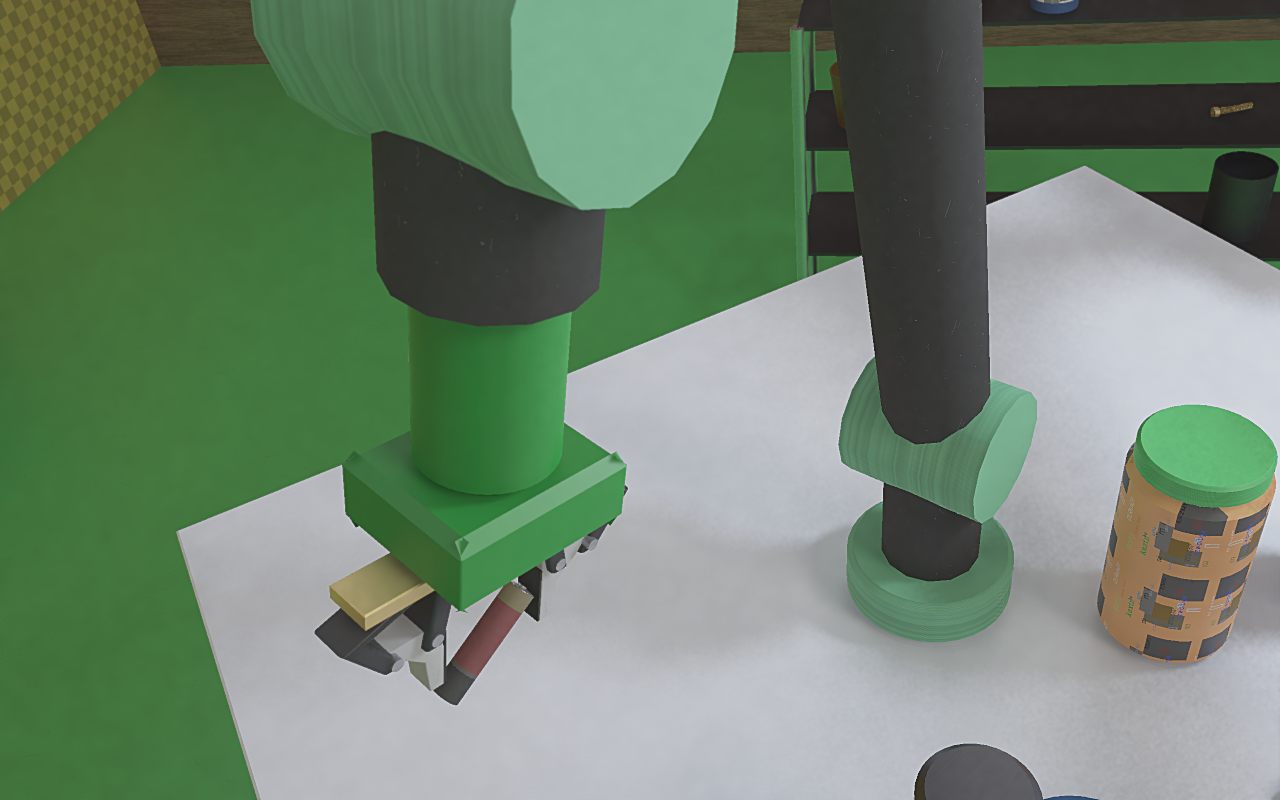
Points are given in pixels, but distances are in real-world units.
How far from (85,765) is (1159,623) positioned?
1714 millimetres

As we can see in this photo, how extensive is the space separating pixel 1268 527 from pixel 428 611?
0.62 m

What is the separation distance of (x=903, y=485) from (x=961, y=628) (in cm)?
10.9

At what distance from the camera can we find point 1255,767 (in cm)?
64.6

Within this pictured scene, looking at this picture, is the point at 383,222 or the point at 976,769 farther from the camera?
the point at 976,769

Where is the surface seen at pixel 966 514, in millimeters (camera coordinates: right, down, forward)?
(179, 63, 657)

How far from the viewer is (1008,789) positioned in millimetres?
506

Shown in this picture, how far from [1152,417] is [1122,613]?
0.12m

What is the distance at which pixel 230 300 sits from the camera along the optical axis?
112.33 inches

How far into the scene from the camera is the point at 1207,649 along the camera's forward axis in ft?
2.27

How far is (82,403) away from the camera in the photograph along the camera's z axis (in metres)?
2.60

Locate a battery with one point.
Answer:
(484,641)

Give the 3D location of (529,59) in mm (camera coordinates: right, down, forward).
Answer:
(-22, -67, 235)

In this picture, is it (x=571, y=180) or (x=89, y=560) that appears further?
(x=89, y=560)

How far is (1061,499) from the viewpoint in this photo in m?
0.81

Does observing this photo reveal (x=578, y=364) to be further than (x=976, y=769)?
Yes

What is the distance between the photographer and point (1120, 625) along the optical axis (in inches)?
27.67

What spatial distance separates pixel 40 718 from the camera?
6.386ft
